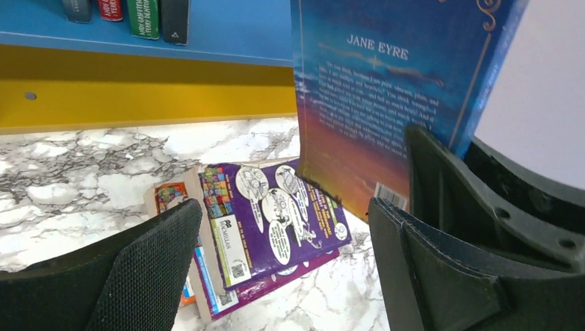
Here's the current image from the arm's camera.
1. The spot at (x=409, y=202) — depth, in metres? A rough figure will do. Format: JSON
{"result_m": 0.24}
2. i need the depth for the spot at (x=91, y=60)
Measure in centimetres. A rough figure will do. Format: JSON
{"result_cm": 39}
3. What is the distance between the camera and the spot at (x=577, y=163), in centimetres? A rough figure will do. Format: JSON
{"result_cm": 60}
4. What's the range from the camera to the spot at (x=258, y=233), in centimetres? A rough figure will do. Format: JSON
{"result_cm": 35}
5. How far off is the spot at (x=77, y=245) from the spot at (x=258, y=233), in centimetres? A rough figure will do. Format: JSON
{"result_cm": 18}
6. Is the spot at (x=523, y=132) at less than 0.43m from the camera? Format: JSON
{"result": false}
